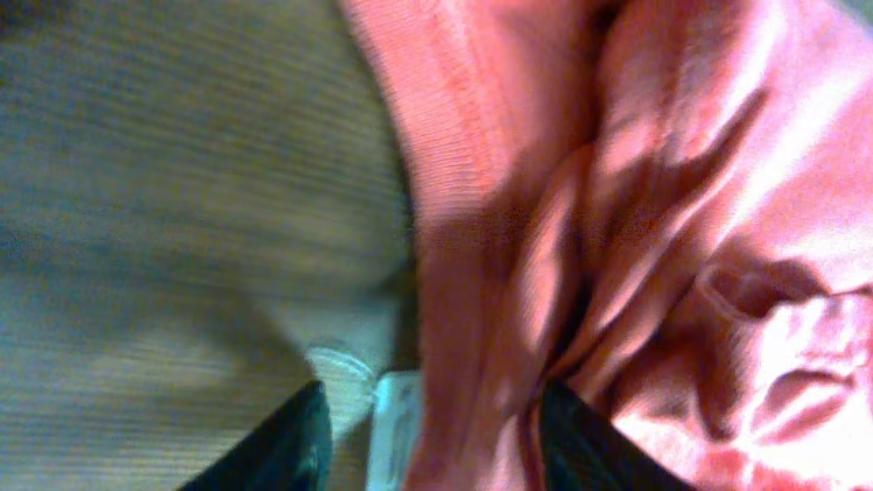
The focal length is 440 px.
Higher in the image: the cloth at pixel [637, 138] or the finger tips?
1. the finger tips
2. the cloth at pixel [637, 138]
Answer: 2. the cloth at pixel [637, 138]
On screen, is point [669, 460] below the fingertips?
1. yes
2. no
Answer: 1. yes
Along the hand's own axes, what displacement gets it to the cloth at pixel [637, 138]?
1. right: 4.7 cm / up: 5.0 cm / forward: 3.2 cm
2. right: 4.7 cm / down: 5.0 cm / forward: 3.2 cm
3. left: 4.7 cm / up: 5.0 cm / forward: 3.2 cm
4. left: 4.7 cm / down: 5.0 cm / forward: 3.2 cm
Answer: 1. right: 4.7 cm / up: 5.0 cm / forward: 3.2 cm
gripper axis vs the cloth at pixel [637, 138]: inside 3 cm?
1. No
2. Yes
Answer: 1. No
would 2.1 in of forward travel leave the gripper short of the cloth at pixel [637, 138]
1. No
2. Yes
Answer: 1. No
